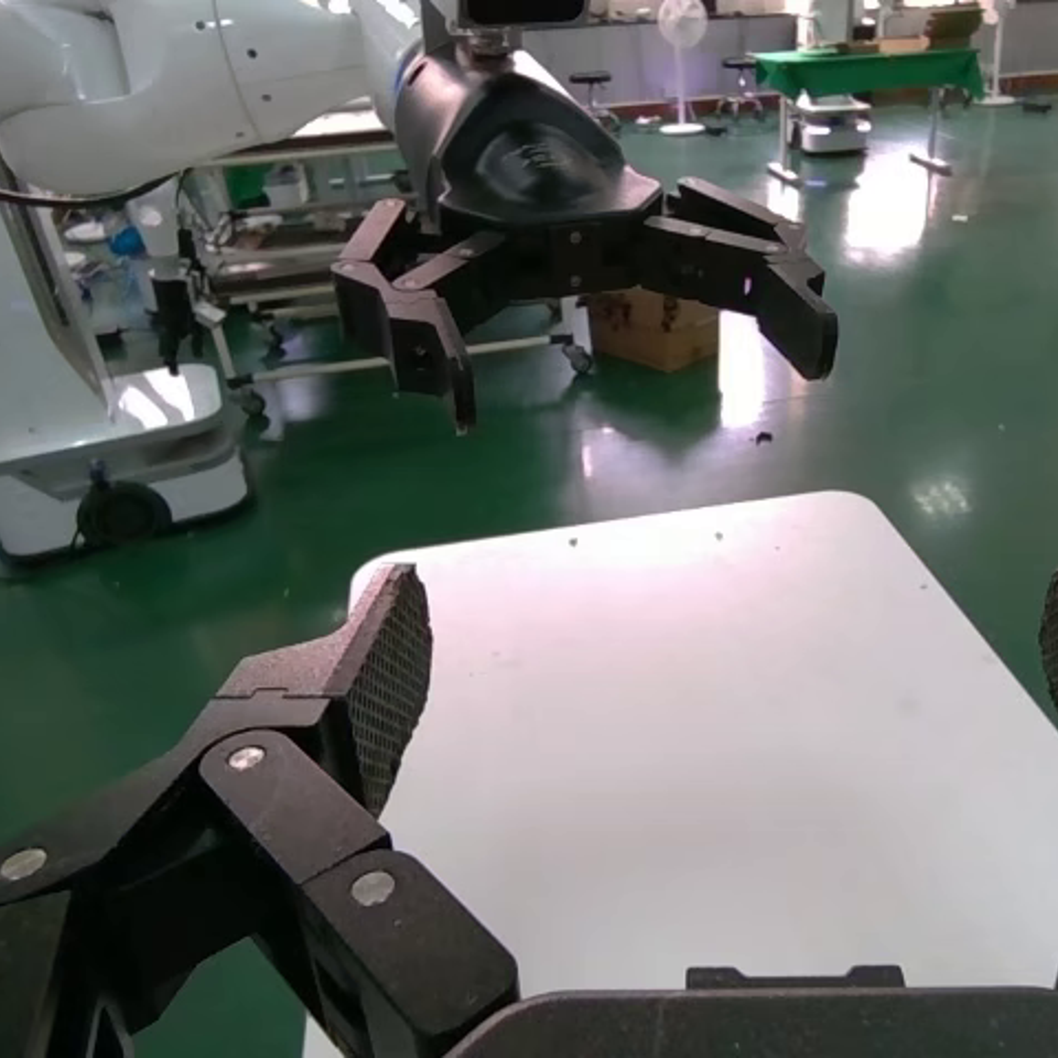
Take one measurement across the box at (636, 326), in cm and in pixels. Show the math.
Real size ≈ 43.9 cm
Edges: (588, 315), (717, 345)
Size in the image = √((717 − 588)² + (345 − 315)²) = 132 px
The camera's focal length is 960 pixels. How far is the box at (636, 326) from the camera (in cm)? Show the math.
Depth = focal length × real size / size in the image = 960 × 43.9 / 132 = 319.3 cm
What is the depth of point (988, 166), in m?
4.976
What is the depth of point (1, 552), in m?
2.204
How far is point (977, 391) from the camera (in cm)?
279.1
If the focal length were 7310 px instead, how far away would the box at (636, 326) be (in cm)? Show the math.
Depth = focal length × real size / size in the image = 7310 × 43.9 / 132 = 2431.1 cm
